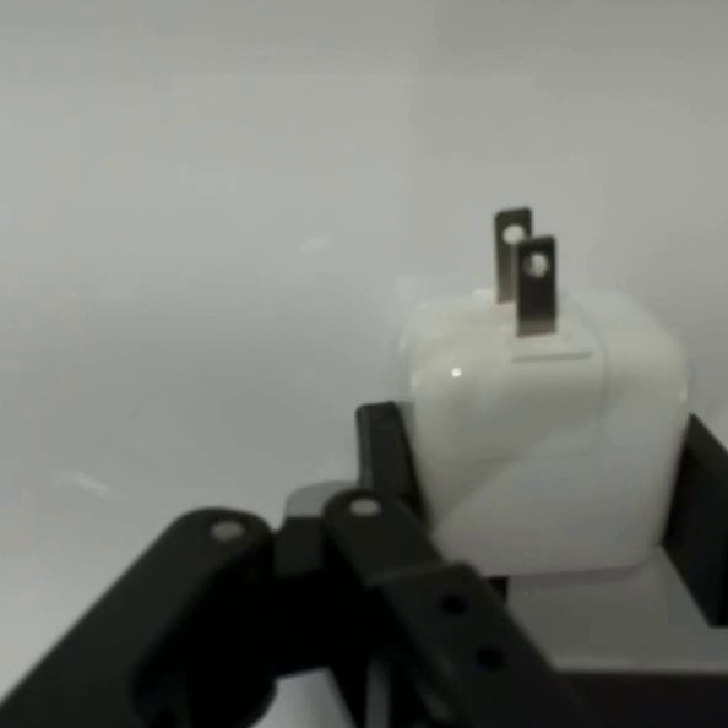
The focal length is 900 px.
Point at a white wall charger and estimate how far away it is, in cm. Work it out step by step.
Position in the image: (546, 405)
Edge pixels: (405, 397), (688, 384)
Apparent span = √((688 - 405)² + (397 - 384)²) = 283 px
Real span ≈ 4.5 cm
Depth = focal length × real span / apparent span = 900 × 4.5 / 283 = 14.3 cm
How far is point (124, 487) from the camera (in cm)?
18.1
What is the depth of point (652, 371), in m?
0.141
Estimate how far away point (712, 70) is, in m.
0.176
